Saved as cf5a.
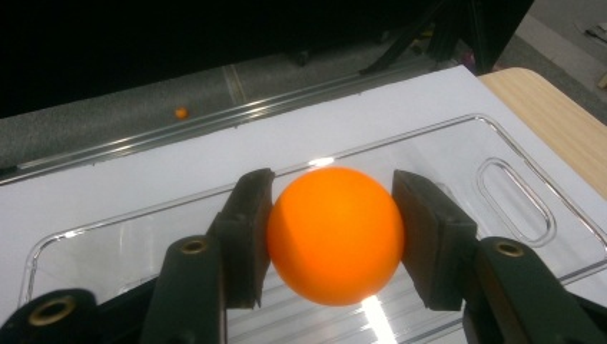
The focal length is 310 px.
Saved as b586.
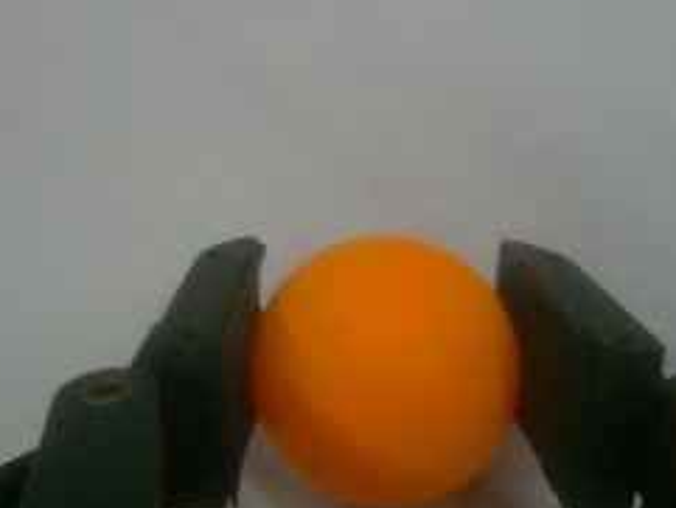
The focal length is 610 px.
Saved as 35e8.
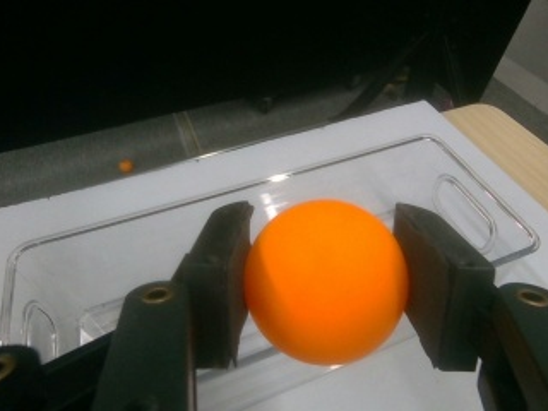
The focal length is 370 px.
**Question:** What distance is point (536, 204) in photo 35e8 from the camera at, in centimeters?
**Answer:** 29.9

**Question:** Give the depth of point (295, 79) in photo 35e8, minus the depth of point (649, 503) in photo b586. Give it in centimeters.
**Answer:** 134.3

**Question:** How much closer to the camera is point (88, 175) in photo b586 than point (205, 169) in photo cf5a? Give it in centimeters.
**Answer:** 11.8

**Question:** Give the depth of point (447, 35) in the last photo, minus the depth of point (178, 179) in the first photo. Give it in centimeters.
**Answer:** 95.4

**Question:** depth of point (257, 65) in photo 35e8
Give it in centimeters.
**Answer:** 130.4

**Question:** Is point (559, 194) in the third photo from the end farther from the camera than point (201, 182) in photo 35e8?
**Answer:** No

